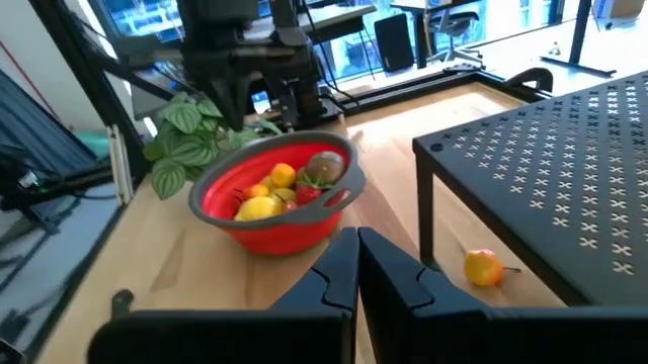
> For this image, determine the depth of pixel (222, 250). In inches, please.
16.4
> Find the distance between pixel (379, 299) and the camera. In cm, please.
7.7
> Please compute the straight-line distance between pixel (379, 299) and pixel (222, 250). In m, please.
0.374
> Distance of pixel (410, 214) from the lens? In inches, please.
15.6
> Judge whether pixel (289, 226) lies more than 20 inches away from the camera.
No
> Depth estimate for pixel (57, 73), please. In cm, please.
311.9
